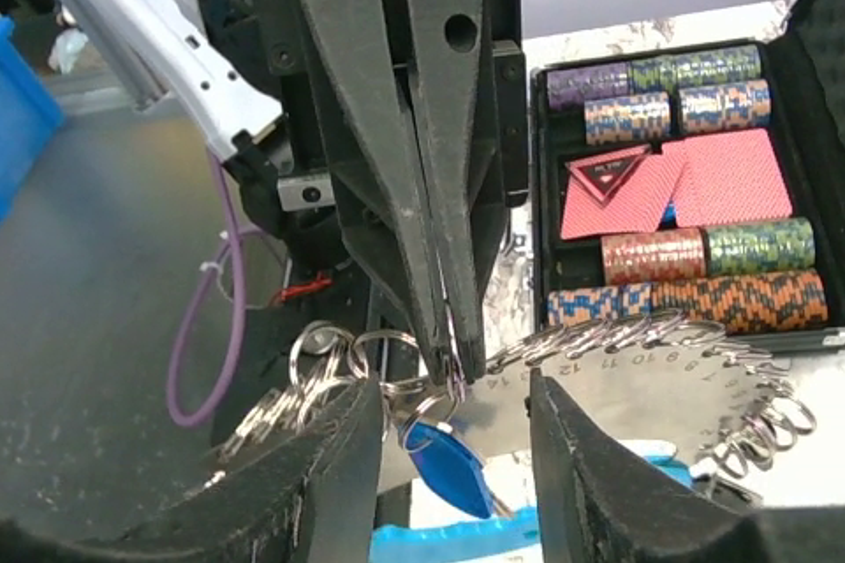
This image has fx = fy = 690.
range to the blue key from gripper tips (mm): 31
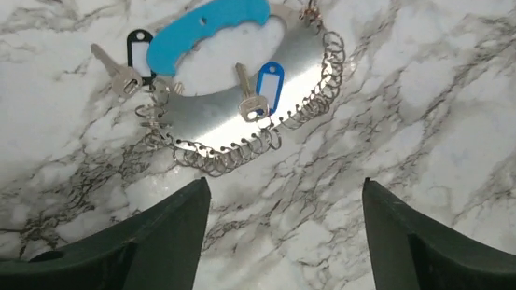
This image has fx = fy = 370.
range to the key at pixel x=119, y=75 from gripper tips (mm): 225
